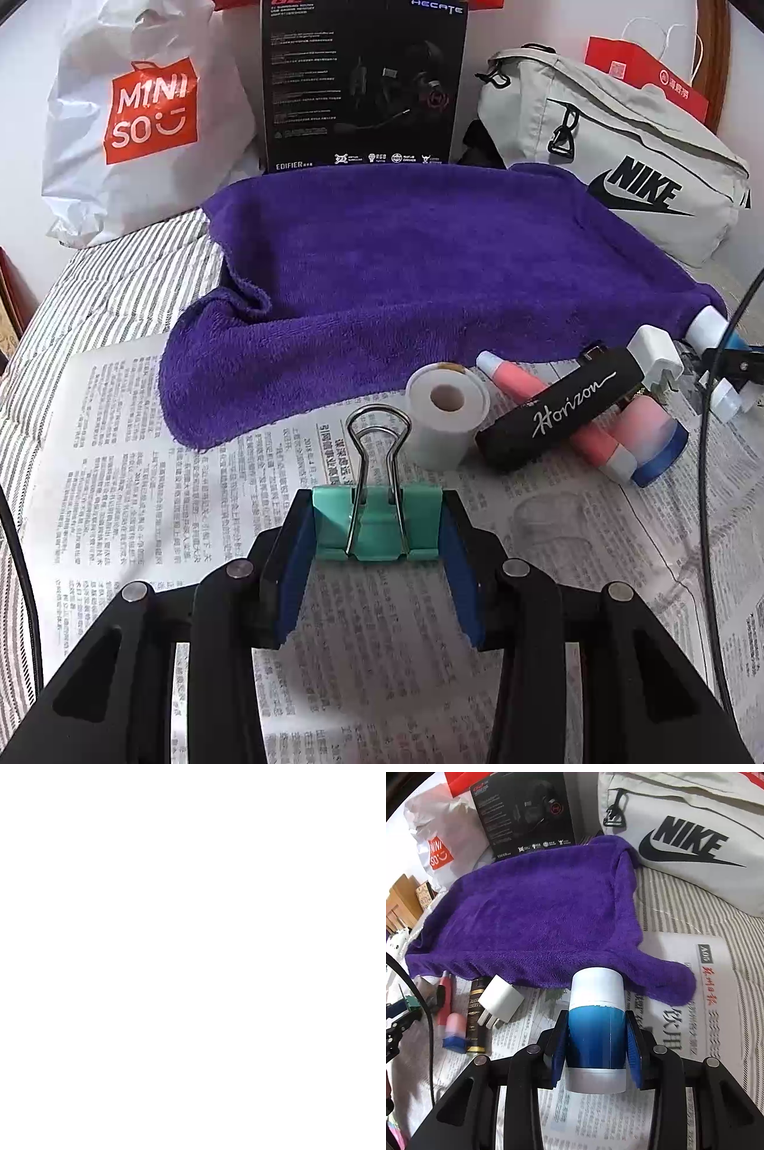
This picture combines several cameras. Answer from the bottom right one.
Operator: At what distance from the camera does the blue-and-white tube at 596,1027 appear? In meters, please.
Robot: Roughly 0.089 m.
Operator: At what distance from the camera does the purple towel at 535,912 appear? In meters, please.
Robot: Roughly 0.198 m.
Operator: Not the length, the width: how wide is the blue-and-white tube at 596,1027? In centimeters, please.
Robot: Roughly 3.1 cm.
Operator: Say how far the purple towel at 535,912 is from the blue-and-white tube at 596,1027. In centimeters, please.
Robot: Roughly 16.5 cm.
